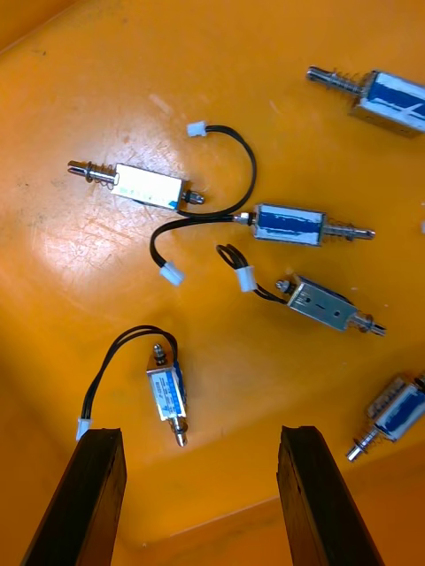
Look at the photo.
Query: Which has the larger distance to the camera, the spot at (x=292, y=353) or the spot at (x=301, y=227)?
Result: The spot at (x=292, y=353) sits farther back.
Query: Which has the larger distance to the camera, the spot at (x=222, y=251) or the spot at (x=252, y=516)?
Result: The spot at (x=252, y=516) sits farther back.
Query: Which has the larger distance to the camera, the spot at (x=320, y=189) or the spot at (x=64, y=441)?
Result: The spot at (x=64, y=441) sits farther back.
